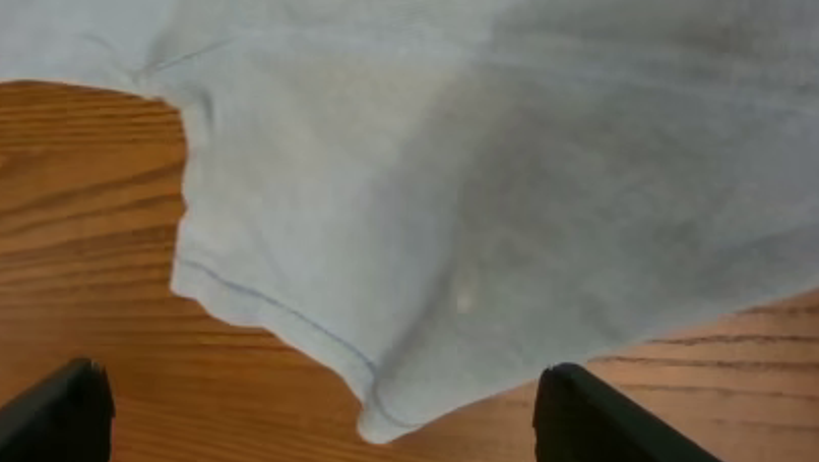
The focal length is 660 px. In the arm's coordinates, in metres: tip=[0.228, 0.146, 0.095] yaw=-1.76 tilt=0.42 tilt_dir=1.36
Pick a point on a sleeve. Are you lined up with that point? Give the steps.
Sleeve: pixel (492, 141)
Going straight down, the gripper lands at: (476, 144)
Offset right in the picture: about 0.004 m
Offset up in the picture: about 0.001 m
Picture right, in the arm's axes = (cos(yaw), sin(yaw)) = (cos(-1.76), sin(-1.76)) = (-0.188, -0.982)
Picture up, in the arm's axes = (-sin(yaw), cos(yaw)) = (0.982, -0.188)
Move = offset right * picture right + offset up * picture up = 0.004 * (-0.188, -0.982) + 0.001 * (0.982, -0.188) = (0.000, -0.004) m
Target = tip + move = (0.228, 0.146) + (0.000, -0.004) = (0.228, 0.142) m
Length of the move = sqrt(0.000^2 + (-0.004)^2) = 0.004 m
Lined up (within 0.02 m)? 0.004 < 0.02, so yes
